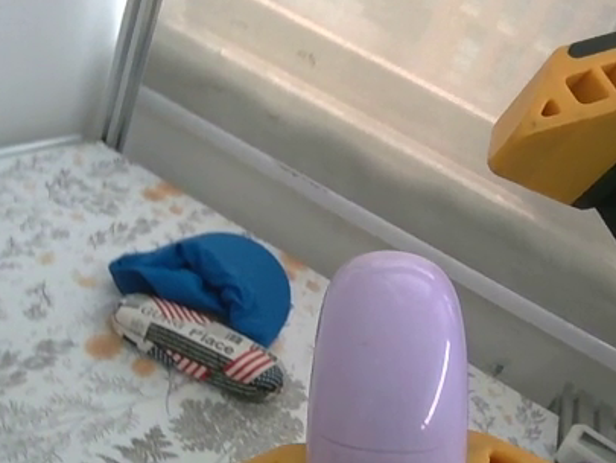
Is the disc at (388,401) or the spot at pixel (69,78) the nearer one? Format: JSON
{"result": "disc at (388,401)"}
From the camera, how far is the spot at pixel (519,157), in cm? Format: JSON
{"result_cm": 15.6}
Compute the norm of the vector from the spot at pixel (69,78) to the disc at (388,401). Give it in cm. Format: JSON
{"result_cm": 85.0}
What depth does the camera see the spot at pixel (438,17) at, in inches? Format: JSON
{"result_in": 28.9}
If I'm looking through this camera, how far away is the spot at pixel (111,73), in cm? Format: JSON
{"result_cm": 86.3}
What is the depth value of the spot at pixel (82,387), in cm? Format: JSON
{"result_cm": 48.5}
